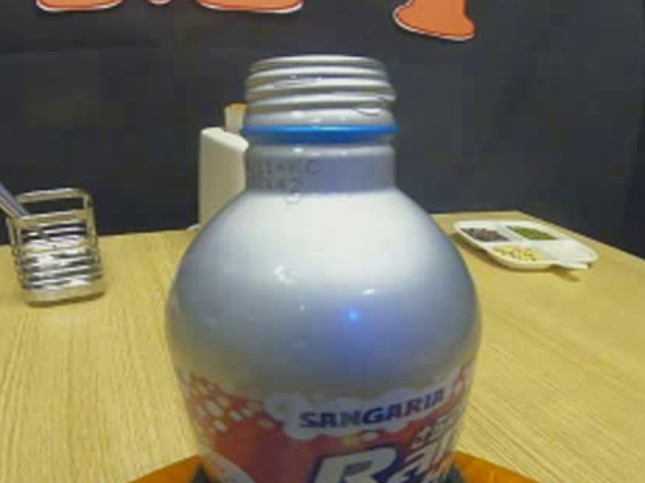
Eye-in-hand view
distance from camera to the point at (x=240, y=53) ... 58.9 centimetres.
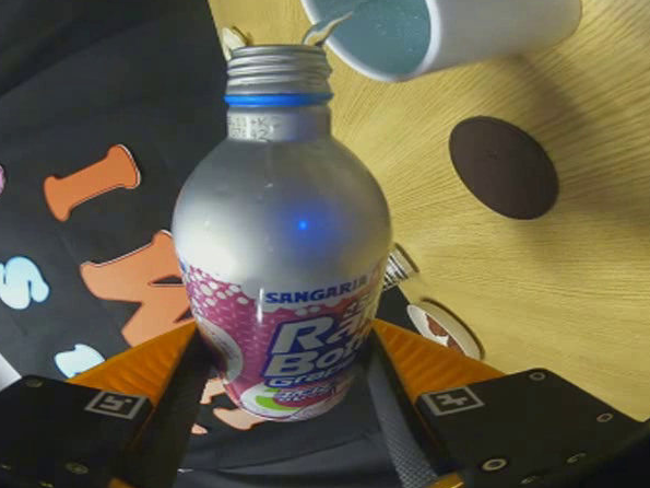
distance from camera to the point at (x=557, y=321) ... 22.8 centimetres.
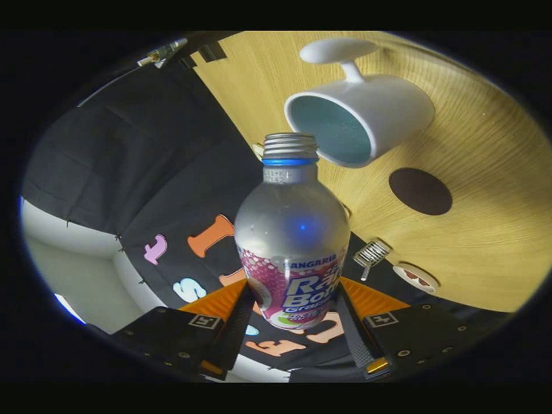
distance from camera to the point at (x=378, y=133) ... 8.5 centimetres.
